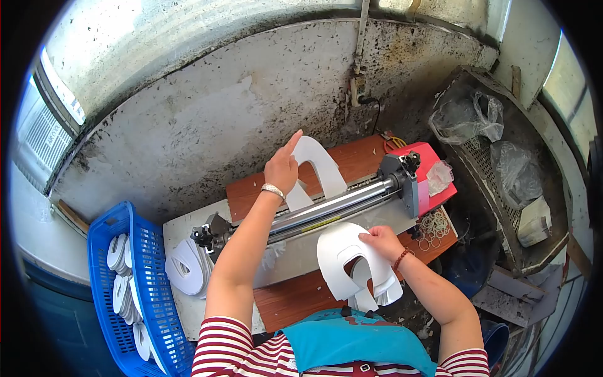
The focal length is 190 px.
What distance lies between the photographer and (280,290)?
1.893ft

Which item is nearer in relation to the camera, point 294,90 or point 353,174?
point 294,90

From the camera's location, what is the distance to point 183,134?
56.9cm

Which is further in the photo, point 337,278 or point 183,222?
point 183,222

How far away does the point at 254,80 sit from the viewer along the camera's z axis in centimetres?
53.4

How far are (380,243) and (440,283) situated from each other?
0.543 feet

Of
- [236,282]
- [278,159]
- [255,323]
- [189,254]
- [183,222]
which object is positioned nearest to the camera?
[236,282]

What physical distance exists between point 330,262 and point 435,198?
1.214 ft

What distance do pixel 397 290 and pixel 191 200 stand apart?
1.035 m

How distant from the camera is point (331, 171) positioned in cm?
50.3

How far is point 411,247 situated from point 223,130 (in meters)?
0.821

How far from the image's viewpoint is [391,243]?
368 millimetres

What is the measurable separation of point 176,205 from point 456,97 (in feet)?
5.234

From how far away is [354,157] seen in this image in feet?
2.640

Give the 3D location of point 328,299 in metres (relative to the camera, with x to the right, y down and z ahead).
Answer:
(0.070, 0.382, 0.559)

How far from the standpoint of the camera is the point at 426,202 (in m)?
0.472

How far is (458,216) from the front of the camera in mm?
1042

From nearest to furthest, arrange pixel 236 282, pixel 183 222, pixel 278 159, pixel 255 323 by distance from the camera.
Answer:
pixel 236 282, pixel 278 159, pixel 255 323, pixel 183 222

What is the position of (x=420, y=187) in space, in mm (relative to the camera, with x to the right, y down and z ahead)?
(302, 9, 455)

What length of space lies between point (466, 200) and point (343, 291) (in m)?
1.280

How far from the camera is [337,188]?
51.0cm

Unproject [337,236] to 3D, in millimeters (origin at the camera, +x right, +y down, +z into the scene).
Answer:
(71, 126, 454)
